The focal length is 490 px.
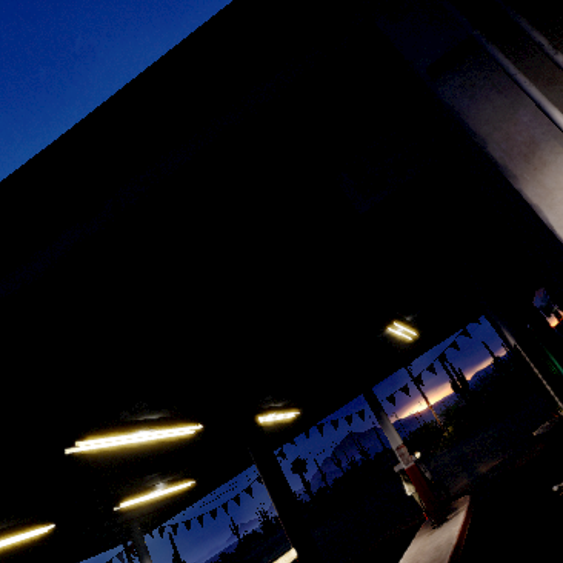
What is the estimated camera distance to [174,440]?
1028cm

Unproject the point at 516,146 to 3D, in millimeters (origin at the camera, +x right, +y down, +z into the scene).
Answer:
(1179, -676, 2280)

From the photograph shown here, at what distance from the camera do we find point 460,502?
41.1ft

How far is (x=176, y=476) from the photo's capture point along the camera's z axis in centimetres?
1355

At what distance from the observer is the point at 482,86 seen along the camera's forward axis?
2.41 metres

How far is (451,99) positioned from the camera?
247 centimetres

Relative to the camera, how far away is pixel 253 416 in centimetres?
688

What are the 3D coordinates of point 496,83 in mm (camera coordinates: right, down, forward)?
(1131, -1040, 2379)

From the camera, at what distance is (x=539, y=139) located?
224 cm

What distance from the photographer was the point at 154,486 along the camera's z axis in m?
13.1

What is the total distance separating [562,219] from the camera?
2.13 m

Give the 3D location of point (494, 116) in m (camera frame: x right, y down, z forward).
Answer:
(1.11, -0.86, 2.35)
